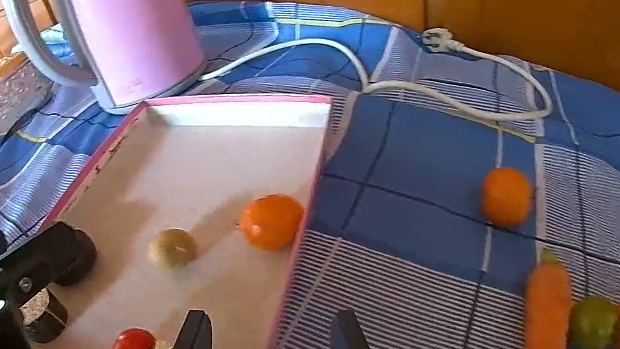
distance from camera to the shallow pink-rimmed white tray at (183, 163)? ~309 mm.
width of the small orange fruit at (269, 219)? ~34 mm.
need distance the carrot at (549, 284) to the small orange fruit at (269, 219) ~164 mm.
